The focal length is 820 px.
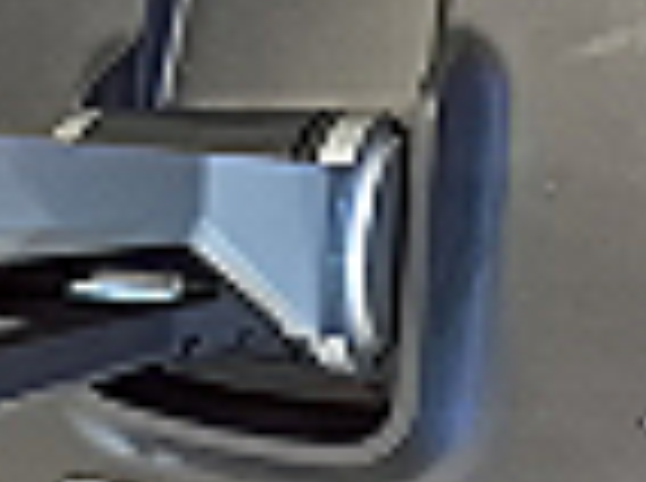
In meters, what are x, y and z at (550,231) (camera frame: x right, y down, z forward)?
(0.106, -0.004, 0.385)

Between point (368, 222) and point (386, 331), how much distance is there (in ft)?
0.190

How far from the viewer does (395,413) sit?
37.8 cm

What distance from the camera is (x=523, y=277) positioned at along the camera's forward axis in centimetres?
38.7

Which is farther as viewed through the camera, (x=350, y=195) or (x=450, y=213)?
(x=450, y=213)

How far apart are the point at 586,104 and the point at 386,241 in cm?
11.7

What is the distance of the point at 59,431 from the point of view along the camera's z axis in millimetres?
505

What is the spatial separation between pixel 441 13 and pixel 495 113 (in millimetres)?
71

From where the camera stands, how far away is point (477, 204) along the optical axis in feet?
1.280

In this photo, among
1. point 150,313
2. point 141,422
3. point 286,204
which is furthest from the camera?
point 141,422

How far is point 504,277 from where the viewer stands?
38.9 cm

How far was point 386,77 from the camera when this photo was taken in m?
0.456

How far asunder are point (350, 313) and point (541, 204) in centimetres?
11.1

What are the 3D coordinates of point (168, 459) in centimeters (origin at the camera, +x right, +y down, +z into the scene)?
(-8.8, 12.5, 47.0)

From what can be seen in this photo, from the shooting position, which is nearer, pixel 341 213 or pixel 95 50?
pixel 341 213

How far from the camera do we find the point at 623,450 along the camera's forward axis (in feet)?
1.200

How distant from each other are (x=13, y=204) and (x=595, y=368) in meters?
0.270

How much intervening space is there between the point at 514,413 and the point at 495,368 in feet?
0.073

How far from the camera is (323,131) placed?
1.160ft

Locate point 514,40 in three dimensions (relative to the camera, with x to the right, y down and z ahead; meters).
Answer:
(0.093, -0.098, 0.401)

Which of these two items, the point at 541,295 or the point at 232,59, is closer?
the point at 541,295

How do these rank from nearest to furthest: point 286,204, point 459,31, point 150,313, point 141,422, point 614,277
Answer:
point 150,313, point 286,204, point 614,277, point 459,31, point 141,422

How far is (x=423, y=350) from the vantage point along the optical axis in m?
0.382
